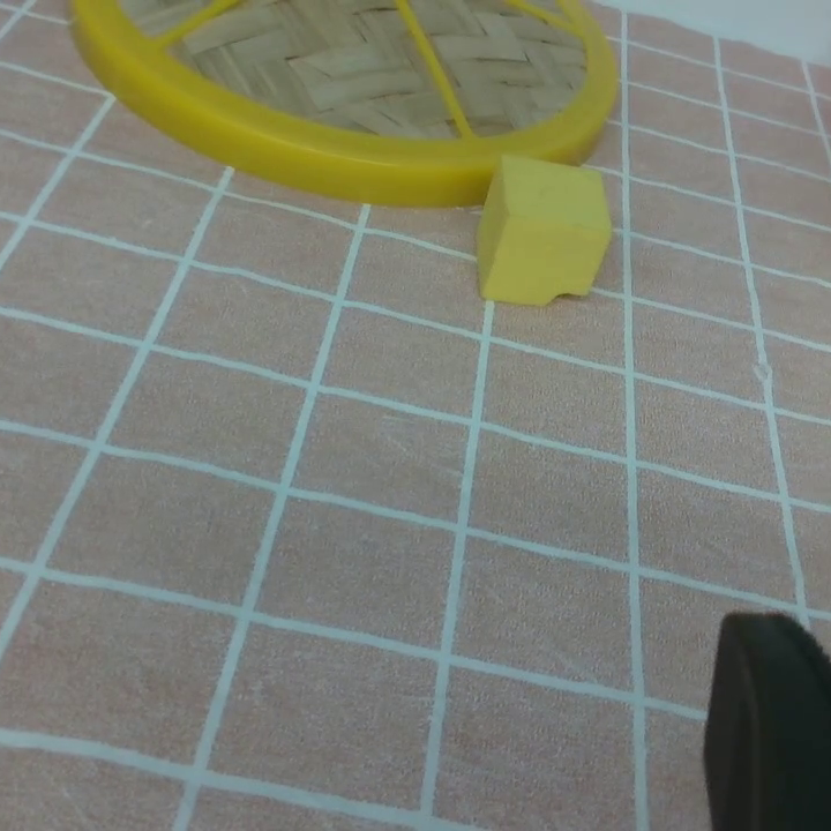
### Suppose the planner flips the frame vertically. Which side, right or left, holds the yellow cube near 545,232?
Right

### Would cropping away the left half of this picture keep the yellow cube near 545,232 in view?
Yes

